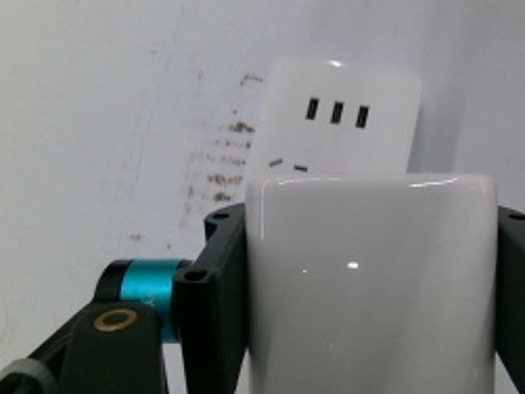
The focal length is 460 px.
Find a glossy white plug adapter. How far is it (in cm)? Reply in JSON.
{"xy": [371, 248], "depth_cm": 7.3}
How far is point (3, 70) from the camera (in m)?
0.32
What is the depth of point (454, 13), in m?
0.28
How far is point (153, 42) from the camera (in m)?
0.30
